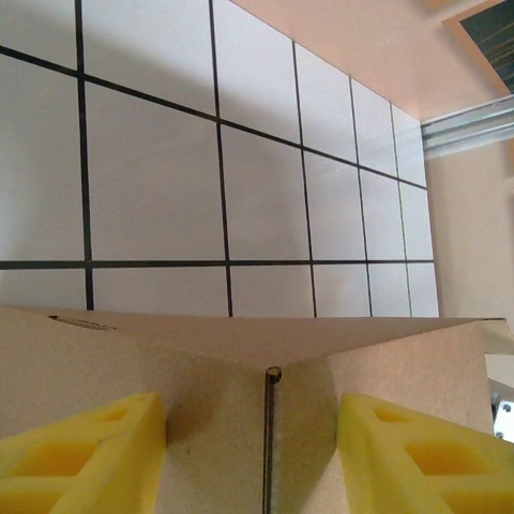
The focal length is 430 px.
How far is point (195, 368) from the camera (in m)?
0.090
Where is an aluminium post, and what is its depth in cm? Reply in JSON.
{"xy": [480, 119], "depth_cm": 55.3}
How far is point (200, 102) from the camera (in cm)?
28.4
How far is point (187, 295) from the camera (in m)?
0.261
